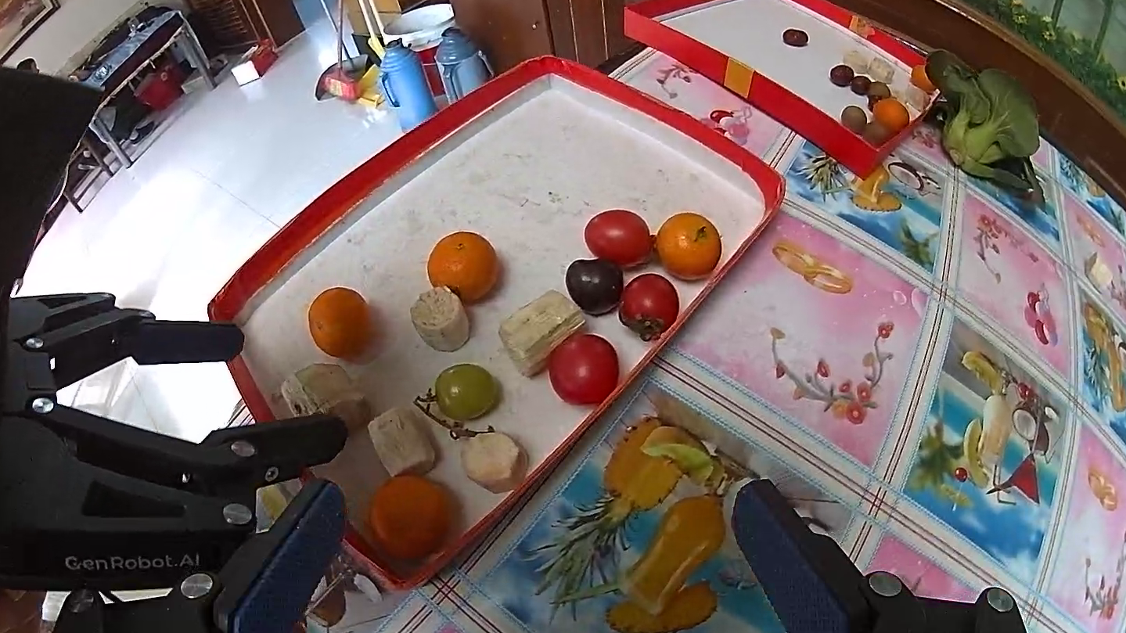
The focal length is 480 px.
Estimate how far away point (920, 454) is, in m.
0.185
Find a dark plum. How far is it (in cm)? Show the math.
Location: (593, 285)
Endpoints: (566, 287), (623, 287)
Size in pixels = 623 - 566 = 57 px
True size ≈ 2.7 cm
Depth = focal length * true size / size in pixels = 480 * 2.7 / 57 = 22.7 cm
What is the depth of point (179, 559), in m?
0.074
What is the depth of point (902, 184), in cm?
27.3
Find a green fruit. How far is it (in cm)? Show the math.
Location: (468, 392)
Endpoints: (435, 406), (496, 377)
Size in pixels = sqrt((496 - 435)^2 + (406 - 377)^2) = 68 px
True size ≈ 3.1 cm
Depth = focal length * true size / size in pixels = 480 * 3.1 / 68 = 21.9 cm
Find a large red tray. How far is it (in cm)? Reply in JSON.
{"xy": [721, 156], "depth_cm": 27.0}
